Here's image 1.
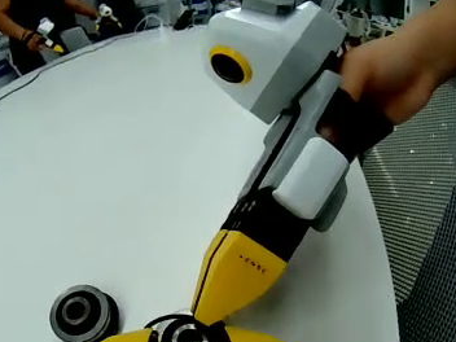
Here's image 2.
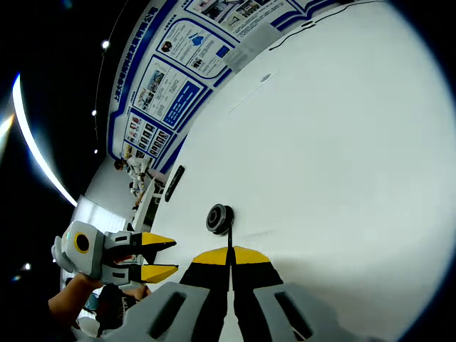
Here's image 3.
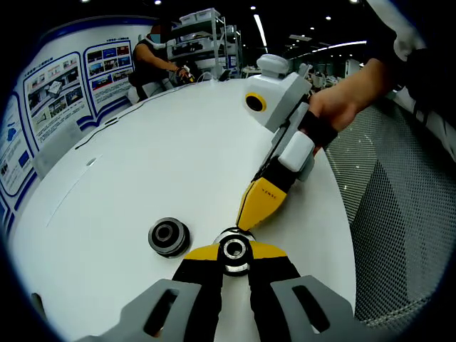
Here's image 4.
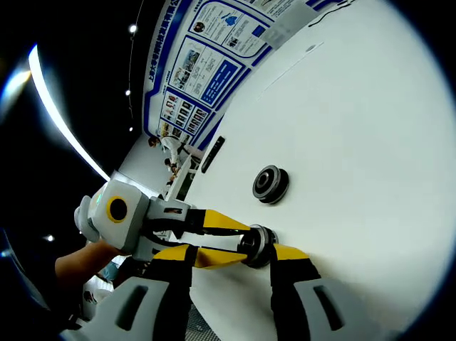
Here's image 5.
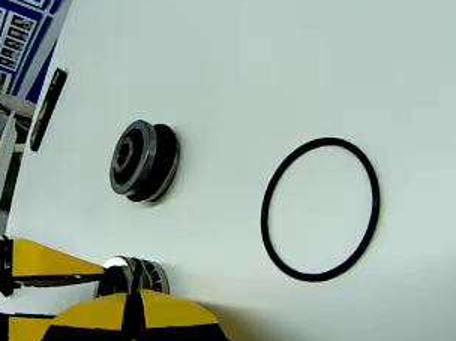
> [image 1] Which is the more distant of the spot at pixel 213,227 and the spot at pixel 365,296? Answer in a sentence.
Between the spot at pixel 365,296 and the spot at pixel 213,227, the one that lies farther from the camera is the spot at pixel 213,227.
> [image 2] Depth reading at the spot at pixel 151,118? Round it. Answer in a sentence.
As far as I can tell, the spot at pixel 151,118 is 248 cm from the camera.
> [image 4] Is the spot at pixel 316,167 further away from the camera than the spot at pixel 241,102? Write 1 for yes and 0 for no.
0
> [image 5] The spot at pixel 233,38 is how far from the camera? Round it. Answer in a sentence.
The spot at pixel 233,38 sits 15 cm from the camera.
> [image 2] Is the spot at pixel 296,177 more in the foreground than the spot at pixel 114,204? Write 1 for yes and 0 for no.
1
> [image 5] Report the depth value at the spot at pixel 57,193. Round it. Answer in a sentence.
The spot at pixel 57,193 lies at roughly 31 cm from the camera.
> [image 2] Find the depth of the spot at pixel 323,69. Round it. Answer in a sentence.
Measured from the camera, the spot at pixel 323,69 is 18 cm away.
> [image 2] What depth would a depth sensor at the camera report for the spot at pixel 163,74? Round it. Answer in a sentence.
The spot at pixel 163,74 is at a depth of 177 cm.
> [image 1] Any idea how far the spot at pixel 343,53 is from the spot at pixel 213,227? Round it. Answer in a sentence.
The 3D distance between the spot at pixel 343,53 and the spot at pixel 213,227 comes to 16 cm.
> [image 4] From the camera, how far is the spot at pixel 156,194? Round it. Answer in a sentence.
Looking through the camera, the spot at pixel 156,194 is about 382 cm away.
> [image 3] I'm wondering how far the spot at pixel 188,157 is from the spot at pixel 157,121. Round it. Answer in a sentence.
Between the spot at pixel 157,121 and the spot at pixel 188,157, the distance is 33 cm.
